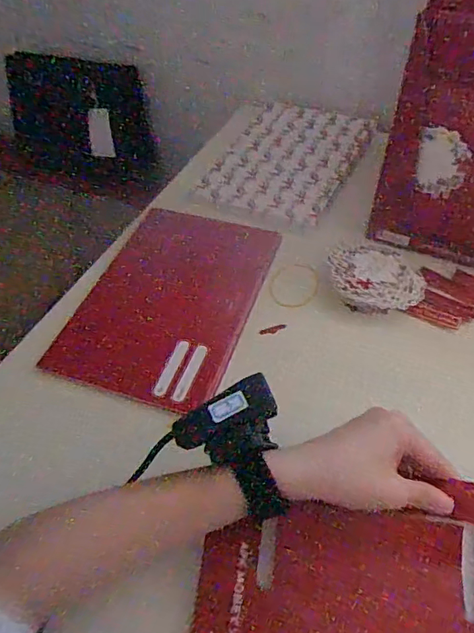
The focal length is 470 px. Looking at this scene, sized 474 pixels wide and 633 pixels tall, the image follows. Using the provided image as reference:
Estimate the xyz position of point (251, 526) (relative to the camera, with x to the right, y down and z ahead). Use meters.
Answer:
(0.010, 0.148, 0.332)

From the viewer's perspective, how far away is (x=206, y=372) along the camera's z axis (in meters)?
0.45

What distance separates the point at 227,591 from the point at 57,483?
0.15 meters

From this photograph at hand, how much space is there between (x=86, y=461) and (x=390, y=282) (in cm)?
33.0

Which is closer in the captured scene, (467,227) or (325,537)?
(325,537)

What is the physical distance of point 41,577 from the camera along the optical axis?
292mm

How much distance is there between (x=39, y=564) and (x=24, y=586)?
0.01 m

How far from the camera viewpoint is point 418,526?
32.7 cm

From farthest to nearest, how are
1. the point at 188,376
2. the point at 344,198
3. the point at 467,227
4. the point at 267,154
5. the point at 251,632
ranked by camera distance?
1. the point at 267,154
2. the point at 344,198
3. the point at 467,227
4. the point at 188,376
5. the point at 251,632

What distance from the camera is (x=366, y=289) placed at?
470 millimetres

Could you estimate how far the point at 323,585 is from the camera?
0.32 metres

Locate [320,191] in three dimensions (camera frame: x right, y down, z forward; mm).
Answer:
(108, -161, 607)

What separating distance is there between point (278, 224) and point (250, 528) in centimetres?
35.9

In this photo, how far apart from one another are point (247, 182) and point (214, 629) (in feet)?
1.64

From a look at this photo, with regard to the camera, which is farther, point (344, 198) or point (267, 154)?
point (267, 154)

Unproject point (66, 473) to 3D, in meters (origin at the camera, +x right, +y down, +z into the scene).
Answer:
(-0.134, 0.123, 0.369)

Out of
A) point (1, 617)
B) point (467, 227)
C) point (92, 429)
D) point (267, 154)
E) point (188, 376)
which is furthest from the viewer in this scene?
point (267, 154)

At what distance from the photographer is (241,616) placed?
12.40 inches

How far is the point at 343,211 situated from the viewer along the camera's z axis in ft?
1.91

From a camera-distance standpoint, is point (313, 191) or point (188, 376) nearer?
point (188, 376)

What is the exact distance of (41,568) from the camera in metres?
0.29

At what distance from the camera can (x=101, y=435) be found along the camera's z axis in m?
0.39

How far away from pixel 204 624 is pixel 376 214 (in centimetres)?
43.0
